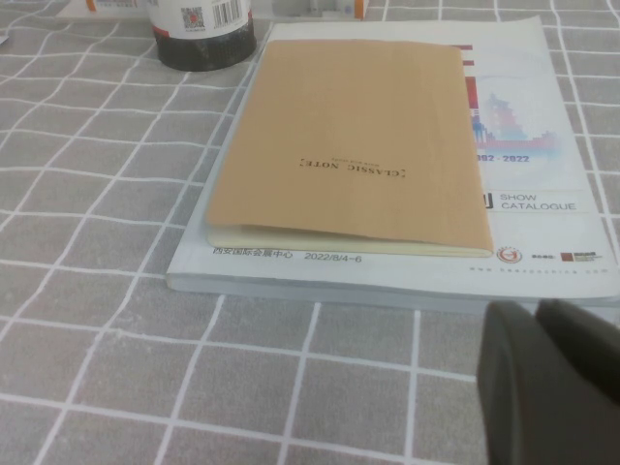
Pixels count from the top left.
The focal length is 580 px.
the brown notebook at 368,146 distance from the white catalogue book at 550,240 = 0.11 metres.
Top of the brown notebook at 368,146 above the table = 0.03 metres.
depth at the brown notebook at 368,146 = 0.34 metres.
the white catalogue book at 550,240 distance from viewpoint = 0.29 metres.
